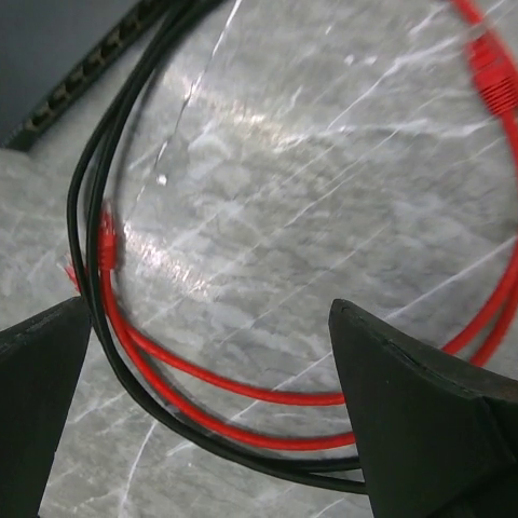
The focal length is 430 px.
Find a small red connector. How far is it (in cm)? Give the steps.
Location: (491, 69)
Edge pixels: (472, 39), (513, 109)
Apparent size = √((513 − 472)² + (109 − 39)²) = 81 px
True size ≈ 4.0 cm
Depth = focal length × true size ÷ apparent size = 430 × 4.0 ÷ 81 = 21.2 cm
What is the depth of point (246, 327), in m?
0.251
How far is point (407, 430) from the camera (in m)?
0.087
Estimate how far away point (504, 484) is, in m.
0.060
